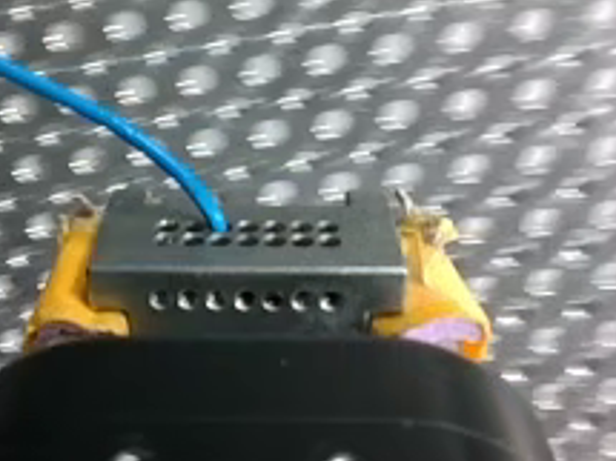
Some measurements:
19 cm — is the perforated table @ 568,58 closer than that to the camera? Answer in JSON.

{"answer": false}

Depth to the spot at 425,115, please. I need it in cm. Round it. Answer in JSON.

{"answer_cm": 26}

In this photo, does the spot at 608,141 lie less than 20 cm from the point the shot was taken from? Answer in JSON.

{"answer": false}

